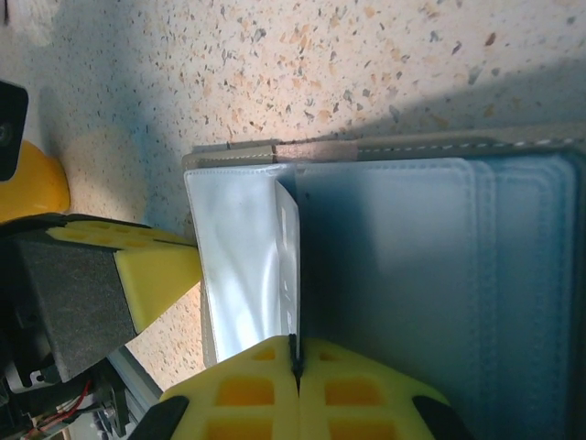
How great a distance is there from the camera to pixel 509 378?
0.238ft

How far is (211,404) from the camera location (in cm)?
6.2

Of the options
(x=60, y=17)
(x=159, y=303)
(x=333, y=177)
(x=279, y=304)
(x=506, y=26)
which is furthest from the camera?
(x=60, y=17)

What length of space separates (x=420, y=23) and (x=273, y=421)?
3.39 inches

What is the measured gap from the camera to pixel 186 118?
0.16 m

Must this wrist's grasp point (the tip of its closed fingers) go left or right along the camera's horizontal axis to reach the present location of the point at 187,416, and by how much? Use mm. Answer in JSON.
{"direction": "left", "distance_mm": 19}

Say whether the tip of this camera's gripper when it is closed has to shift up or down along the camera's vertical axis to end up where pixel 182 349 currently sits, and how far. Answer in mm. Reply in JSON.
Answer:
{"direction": "down", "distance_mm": 42}

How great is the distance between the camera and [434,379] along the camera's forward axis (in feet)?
0.28

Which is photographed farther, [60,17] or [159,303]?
[60,17]

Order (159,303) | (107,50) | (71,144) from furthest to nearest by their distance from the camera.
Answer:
(71,144) → (107,50) → (159,303)

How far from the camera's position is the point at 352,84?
9.6 cm

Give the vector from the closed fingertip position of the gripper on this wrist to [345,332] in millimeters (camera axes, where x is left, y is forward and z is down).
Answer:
(-14, 12, -3)

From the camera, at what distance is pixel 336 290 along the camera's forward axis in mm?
105

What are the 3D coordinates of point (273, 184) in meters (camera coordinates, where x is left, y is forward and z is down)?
(0.007, 0.119, -0.013)

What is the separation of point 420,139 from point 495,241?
0.03m

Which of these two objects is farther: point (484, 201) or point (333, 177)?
point (333, 177)

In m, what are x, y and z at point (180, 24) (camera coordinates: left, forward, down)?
(0.047, 0.147, -0.082)

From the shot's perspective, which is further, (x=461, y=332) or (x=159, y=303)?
(x=159, y=303)

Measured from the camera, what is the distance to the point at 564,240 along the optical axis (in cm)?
6.4

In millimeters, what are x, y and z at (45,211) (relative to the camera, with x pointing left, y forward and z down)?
(221, 315, -11)

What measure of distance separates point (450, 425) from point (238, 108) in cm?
11.6

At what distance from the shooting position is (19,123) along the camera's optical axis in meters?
0.16

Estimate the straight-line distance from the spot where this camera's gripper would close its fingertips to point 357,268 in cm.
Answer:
2.8

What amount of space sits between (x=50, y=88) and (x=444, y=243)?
1.162 feet

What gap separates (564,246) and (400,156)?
0.132 ft

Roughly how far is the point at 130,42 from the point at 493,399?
8.28 inches

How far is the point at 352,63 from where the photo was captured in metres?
0.10
